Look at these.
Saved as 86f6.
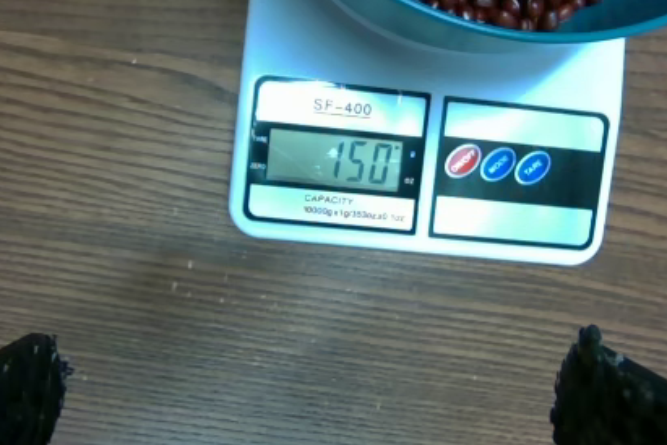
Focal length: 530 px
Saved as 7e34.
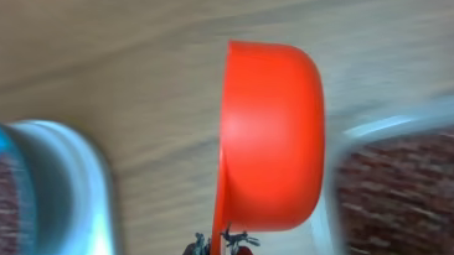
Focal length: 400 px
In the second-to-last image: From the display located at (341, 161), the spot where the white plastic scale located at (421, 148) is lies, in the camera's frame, 3.1 cm right, 0.5 cm up and 0.0 cm forward.
